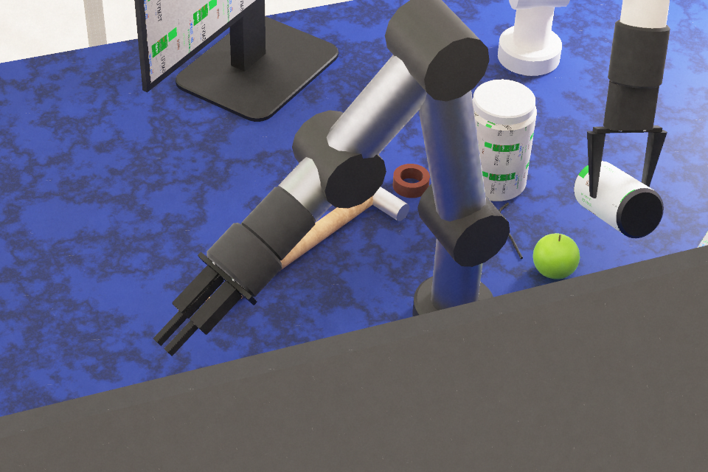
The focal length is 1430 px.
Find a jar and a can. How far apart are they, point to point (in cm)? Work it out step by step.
Jar: pixel (504, 136), depth ≈ 187.6 cm
Can: pixel (621, 201), depth ≈ 175.4 cm
Difference in the image plane ≈ 15.8 cm
Depth difference = 187.6 − 175.4 = 12.2 cm
Straight-line distance = √(difference in the image plane² + depth difference²) = √(15.8² + 12.2²) = 20.0 cm
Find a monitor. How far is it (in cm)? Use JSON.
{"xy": [234, 63], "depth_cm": 214.5}
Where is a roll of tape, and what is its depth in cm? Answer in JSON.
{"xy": [411, 173], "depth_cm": 198.7}
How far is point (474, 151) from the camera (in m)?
1.57
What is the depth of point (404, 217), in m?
1.93
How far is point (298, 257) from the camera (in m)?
1.86
